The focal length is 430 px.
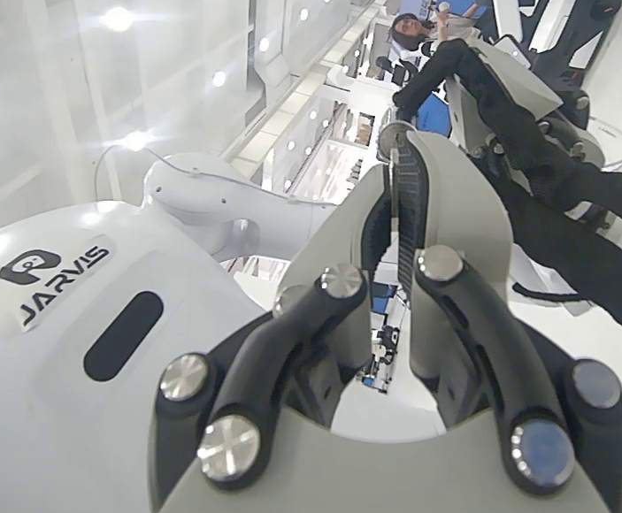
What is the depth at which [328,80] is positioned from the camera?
5620 mm

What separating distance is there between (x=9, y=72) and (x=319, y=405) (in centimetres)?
382.5

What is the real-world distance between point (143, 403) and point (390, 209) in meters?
0.264

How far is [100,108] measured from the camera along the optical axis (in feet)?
12.133

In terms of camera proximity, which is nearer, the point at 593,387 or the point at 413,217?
the point at 593,387

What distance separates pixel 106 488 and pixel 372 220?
0.268 metres

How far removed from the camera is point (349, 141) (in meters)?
5.789

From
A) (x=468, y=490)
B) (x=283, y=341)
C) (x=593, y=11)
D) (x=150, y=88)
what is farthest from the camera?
(x=150, y=88)

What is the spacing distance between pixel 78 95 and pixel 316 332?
4.136 metres

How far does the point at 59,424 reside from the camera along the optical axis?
0.930 ft

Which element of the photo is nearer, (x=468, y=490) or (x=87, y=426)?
(x=468, y=490)

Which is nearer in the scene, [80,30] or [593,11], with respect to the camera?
[593,11]

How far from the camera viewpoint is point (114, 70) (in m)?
3.685

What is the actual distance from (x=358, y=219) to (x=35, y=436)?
0.263 meters

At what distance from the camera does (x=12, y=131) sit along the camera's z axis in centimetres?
318.6

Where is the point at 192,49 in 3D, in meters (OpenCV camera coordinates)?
(-1.272, -2.168, 4.327)

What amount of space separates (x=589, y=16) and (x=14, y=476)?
2.307 m

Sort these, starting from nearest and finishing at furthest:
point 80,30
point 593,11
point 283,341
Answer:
1. point 283,341
2. point 593,11
3. point 80,30

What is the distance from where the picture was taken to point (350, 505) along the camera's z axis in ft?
0.202

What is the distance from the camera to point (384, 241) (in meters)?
0.115

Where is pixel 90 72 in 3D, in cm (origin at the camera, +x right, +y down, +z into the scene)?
(-183.5, -150.8, 348.4)

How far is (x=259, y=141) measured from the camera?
5.462 m

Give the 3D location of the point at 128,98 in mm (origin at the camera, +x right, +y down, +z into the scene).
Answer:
(-1692, -1446, 3927)
